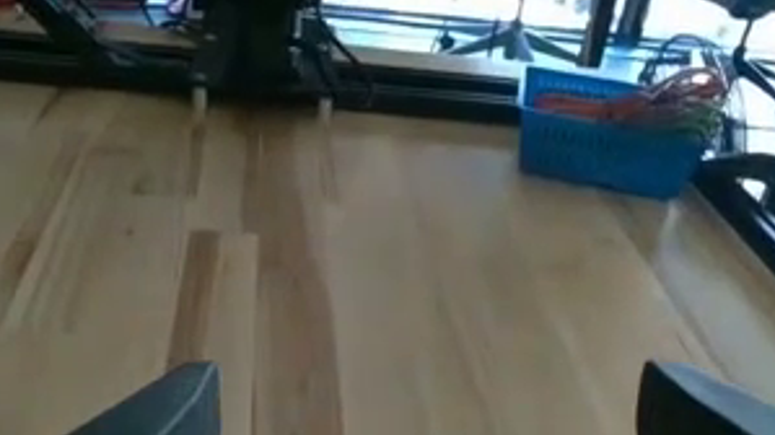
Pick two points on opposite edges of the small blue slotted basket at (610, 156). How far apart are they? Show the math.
Actual size: about 14.4 cm
Opposite edges: (523, 116), (703, 152)
Apparent size = sqrt((703 - 523)^2 + (152 - 116)^2) = 184 px
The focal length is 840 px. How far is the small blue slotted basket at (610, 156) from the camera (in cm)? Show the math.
Distance from the camera = focal length * actual size / apparent size = 840 * 14.4 / 184 = 65.7 cm
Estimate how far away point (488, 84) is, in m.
0.812
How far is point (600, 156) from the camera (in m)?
0.676
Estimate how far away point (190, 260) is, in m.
0.517
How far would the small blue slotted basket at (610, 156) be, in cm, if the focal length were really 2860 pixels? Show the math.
Distance from the camera = focal length * actual size / apparent size = 2860 * 14.4 / 184 = 223.8 cm
